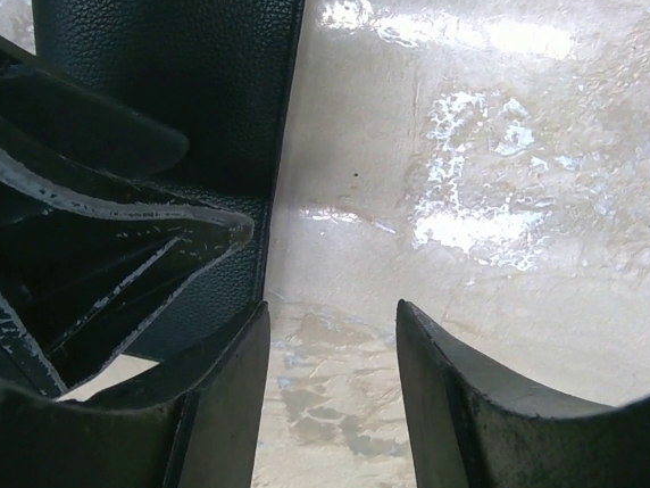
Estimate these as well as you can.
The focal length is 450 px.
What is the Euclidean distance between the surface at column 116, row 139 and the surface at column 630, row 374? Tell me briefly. 281 mm or so.
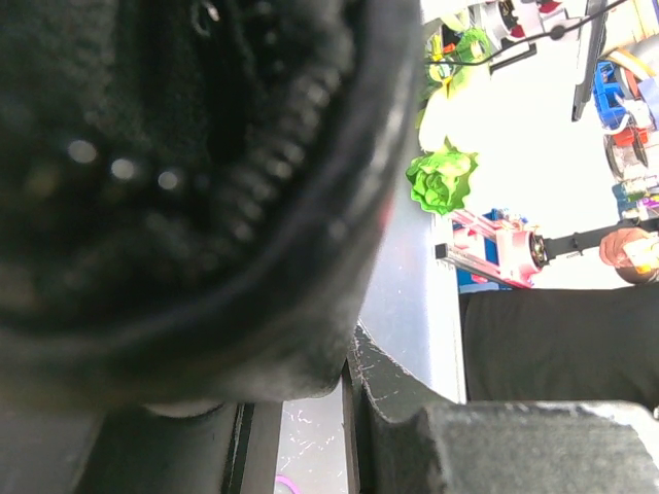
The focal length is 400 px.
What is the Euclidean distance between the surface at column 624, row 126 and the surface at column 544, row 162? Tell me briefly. 445 mm or so.
